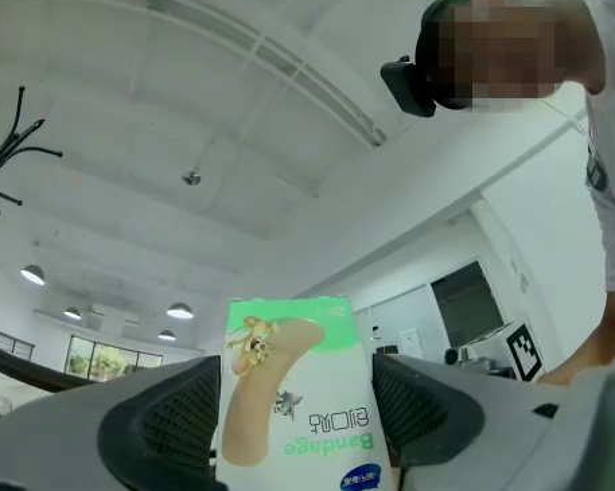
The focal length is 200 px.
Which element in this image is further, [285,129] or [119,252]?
[119,252]

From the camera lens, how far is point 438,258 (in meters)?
4.060

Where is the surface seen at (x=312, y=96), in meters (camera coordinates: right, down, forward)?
(0.080, -1.862, 2.259)

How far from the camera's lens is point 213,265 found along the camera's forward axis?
542.1 centimetres

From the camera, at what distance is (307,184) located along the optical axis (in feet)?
12.145

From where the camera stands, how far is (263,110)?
2563 mm

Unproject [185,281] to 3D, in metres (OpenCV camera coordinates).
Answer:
(-3.849, 1.102, 5.724)

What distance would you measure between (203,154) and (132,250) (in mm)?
3681

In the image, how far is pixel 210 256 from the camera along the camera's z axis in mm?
5113

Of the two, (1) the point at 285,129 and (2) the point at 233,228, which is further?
(2) the point at 233,228

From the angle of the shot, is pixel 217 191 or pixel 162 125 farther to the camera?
pixel 217 191

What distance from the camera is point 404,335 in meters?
4.020

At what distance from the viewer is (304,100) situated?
2520 mm

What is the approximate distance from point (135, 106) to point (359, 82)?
10.252ft

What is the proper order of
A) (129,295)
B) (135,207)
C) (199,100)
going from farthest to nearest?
(129,295) → (135,207) → (199,100)

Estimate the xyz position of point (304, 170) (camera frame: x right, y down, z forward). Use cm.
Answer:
(-4.2, -132.8, 349.8)

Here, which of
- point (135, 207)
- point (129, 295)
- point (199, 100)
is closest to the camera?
point (199, 100)

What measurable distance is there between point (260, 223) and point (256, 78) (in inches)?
111.15

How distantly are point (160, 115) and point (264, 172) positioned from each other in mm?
1880

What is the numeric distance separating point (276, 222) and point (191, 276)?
3.343m

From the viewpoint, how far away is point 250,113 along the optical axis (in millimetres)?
2580

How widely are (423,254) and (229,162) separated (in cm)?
442.7

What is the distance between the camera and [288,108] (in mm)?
2597
